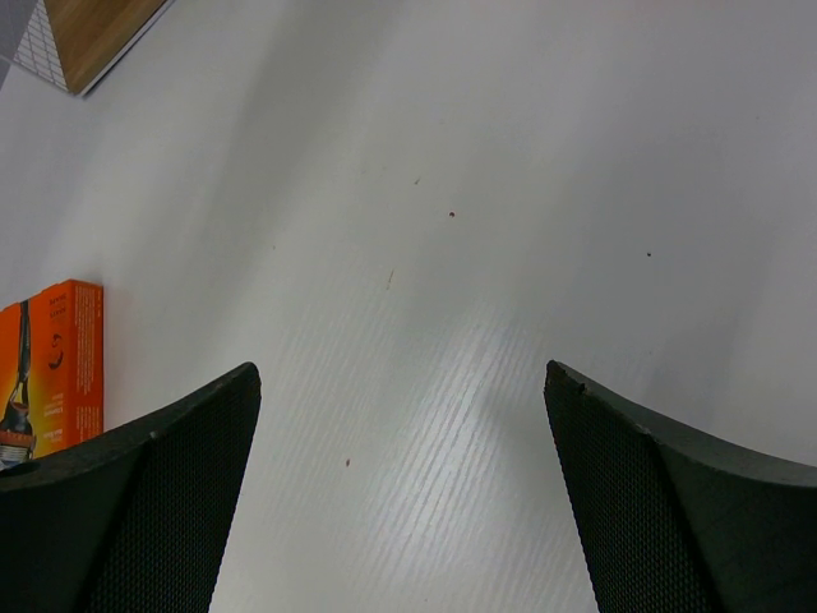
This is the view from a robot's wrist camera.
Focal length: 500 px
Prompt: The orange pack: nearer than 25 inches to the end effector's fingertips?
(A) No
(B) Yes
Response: B

